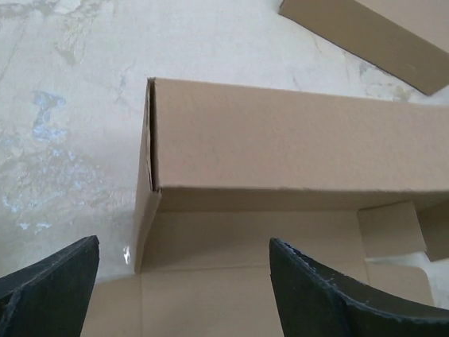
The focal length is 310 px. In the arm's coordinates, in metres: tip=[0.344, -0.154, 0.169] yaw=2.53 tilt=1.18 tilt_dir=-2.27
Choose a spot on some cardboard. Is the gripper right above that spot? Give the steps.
Cardboard: at (398, 35)
Where the gripper would land: (155, 272)
Offset right in the image ~ 0.300 m
Offset up in the image ~ 0.301 m
Image right, in the arm's axes = (cos(yaw), sin(yaw)) = (cos(2.53), sin(2.53)) = (-0.819, 0.574)
Image up, in the arm's axes = (-sin(yaw), cos(yaw)) = (-0.574, -0.819)
Move = offset right * image right + offset up * image up = 0.300 * (-0.819, 0.574) + 0.301 * (-0.574, -0.819) = (-0.418, -0.074) m
Goal = tip + move = (0.344, -0.154) + (-0.418, -0.074) = (-0.074, -0.228) m
Length of the move = sqrt((-0.418)**2 + (-0.074)**2) = 0.424 m
Lined up (within 0.02 m)? 0.424 >= 0.02, so no
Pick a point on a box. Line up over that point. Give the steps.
Box: at (340, 176)
Where the gripper would land: (155, 272)
Offset right in the image ~ 0.071 m
Offset up in the image ~ 0.031 m
Image right, in the arm's axes = (cos(yaw), sin(yaw)) = (cos(2.53), sin(2.53)) = (-0.819, 0.574)
Image up, in the arm's axes = (-sin(yaw), cos(yaw)) = (-0.574, -0.819)
Move = offset right * image right + offset up * image up = 0.071 * (-0.819, 0.574) + 0.031 * (-0.574, -0.819) = (-0.076, 0.015) m
Goal = tip + move = (0.344, -0.154) + (-0.076, 0.015) = (0.268, -0.139) m
Length of the move = sqrt((-0.076)**2 + 0.015**2) = 0.077 m
Lined up before moving (within 0.02 m)? 0.077 >= 0.02, so no
